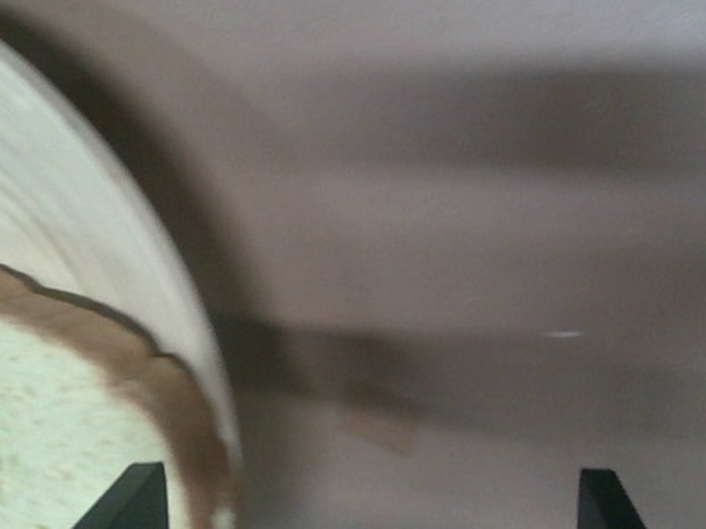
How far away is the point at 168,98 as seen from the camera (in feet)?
0.78

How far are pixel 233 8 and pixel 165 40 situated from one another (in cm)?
2.9

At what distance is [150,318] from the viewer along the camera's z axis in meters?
0.23

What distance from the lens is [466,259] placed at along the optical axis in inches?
8.36

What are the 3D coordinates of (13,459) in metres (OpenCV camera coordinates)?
(-0.121, 0.070, 0.266)

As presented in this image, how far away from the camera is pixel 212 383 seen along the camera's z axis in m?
0.22

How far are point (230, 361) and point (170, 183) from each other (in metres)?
0.07

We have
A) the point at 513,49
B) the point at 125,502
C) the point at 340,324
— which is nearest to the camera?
the point at 125,502

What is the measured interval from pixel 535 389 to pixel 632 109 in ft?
0.30

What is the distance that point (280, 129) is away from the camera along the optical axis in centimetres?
22.4

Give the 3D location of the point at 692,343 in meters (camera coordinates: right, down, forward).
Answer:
(0.097, 0.023, 0.192)

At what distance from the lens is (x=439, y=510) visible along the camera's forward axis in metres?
0.24

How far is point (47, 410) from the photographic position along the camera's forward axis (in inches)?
9.64

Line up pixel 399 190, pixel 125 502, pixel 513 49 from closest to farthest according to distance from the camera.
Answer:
pixel 125 502 → pixel 513 49 → pixel 399 190

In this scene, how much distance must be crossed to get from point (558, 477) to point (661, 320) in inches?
2.51

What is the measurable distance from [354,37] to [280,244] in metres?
0.07

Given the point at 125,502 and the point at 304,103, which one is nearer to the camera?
the point at 125,502

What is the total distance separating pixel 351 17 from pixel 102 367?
13.1 centimetres

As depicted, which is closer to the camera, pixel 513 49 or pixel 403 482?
pixel 513 49

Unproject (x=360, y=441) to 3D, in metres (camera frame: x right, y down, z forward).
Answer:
(0.003, 0.062, 0.249)

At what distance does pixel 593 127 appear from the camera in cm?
18.5

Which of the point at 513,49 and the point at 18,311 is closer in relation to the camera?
the point at 513,49

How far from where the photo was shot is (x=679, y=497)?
208 mm
